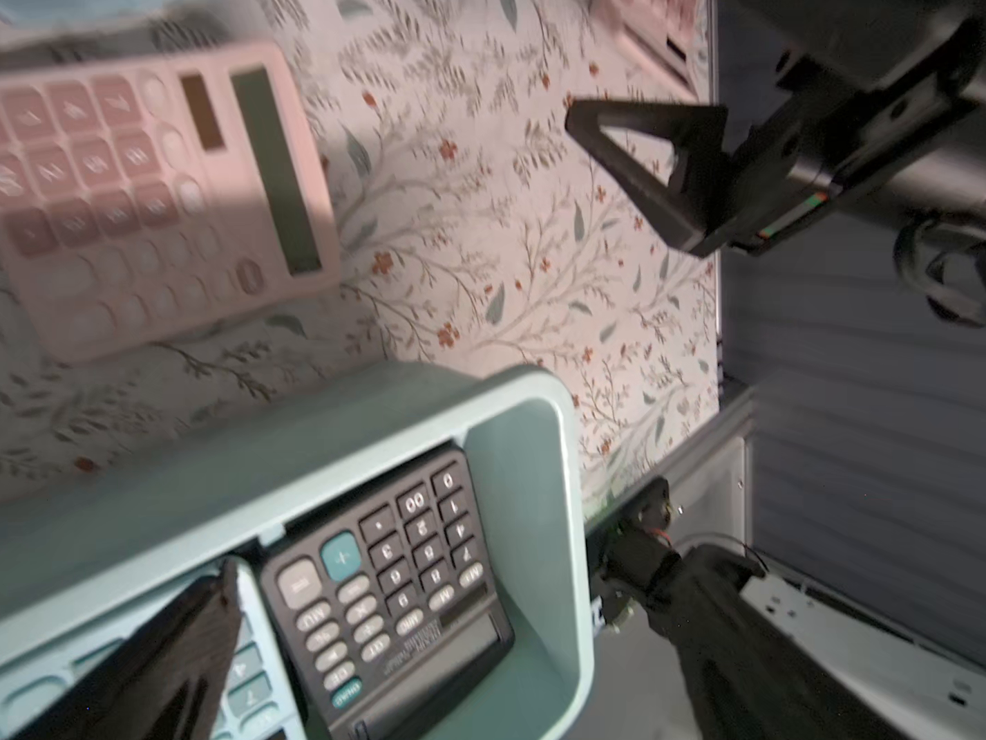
How much more forward travel do the fingers need to be level with the pink calculator seen at column 143, row 180? Tell me briefly.
About 16.3 cm, forward only.
If you want to line up with the pink calculator seen at column 143, row 180, is it a left or a right move? Tell me briefly.
Left, no doubt.
In the tool frame, what's the up-or-down component of the offset to the pink calculator seen at column 143, row 180 from the tool axis? Tell me briefly.
4.9 cm up relative to the gripper axis.
